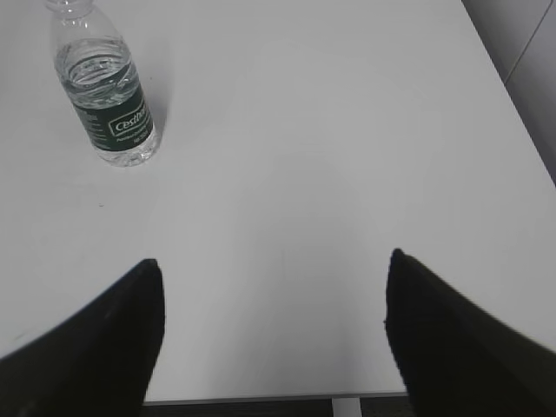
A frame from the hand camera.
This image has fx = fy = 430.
Q: Roughly how far is the point at (426, 202) from the point at (320, 149) in the actual scene?
A: 0.116 m
Q: closer to camera: the point at (18, 363) or the point at (426, 202)?
A: The point at (18, 363)
Q: does the point at (320, 149) sit closer to the lens than the point at (10, 368) does
Answer yes or no.
A: No
Q: Can you tell if the point at (307, 221) is more than 0.81 m away from the camera? Answer yes or no.
A: No
Q: For this image, determine the depth of the point at (175, 104).
A: 0.468 m
